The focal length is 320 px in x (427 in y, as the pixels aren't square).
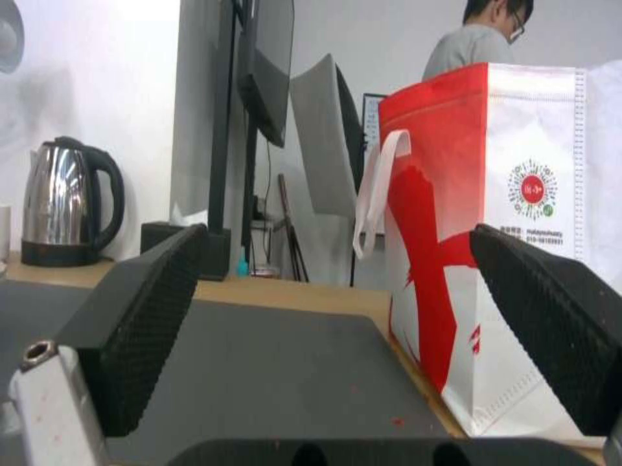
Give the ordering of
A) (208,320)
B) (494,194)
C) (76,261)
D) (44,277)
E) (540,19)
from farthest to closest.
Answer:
(540,19) > (76,261) > (44,277) > (208,320) > (494,194)

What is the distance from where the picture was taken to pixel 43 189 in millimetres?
729

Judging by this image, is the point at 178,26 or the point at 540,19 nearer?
the point at 178,26

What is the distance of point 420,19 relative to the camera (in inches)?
115.65

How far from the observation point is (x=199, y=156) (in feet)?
3.535

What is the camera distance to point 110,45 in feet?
2.782

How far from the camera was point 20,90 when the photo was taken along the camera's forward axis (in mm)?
848

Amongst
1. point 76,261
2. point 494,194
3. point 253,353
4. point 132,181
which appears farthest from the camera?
point 132,181

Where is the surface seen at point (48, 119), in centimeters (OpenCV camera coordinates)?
(-74.0, -24.5, 85.8)

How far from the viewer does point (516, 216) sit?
0.307m

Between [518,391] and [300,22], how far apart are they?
3.208 meters

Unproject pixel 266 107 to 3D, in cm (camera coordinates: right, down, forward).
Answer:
(-15.6, -31.9, 103.4)

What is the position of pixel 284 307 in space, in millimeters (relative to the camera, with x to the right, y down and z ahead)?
(-65, 117, 685)

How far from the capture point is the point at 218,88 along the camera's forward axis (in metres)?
0.988

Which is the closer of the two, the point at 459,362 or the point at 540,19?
the point at 459,362

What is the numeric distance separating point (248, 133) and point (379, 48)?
2.003 meters

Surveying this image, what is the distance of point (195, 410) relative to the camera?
11.92 inches

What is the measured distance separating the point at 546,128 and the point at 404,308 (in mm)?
217

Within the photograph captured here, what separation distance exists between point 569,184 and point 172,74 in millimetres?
904

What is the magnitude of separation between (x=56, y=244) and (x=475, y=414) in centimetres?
89.8

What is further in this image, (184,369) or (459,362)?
(184,369)

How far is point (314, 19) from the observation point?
301.9 centimetres

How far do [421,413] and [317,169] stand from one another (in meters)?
1.860
